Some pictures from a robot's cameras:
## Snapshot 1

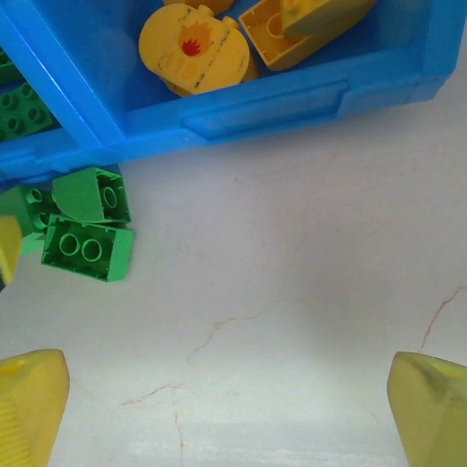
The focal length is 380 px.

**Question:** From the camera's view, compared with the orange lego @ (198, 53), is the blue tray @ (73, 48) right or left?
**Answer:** left

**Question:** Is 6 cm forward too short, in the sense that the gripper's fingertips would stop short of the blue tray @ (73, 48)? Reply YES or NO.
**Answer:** YES

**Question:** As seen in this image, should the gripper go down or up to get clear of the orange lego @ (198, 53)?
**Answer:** down

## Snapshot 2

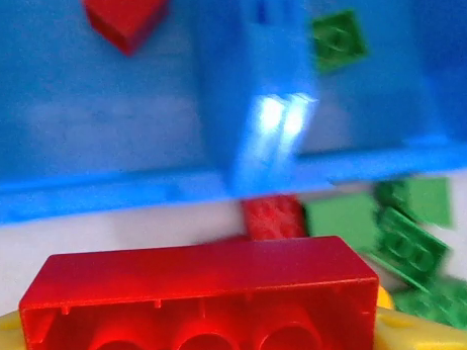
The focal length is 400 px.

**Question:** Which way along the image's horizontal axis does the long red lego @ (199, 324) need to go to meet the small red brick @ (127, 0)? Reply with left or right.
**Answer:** left

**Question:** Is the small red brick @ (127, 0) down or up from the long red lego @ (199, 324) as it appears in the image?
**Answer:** up

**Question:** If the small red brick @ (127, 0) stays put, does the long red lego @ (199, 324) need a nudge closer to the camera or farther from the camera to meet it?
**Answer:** farther

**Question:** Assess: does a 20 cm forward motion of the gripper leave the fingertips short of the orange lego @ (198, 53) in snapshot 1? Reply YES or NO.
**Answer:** NO

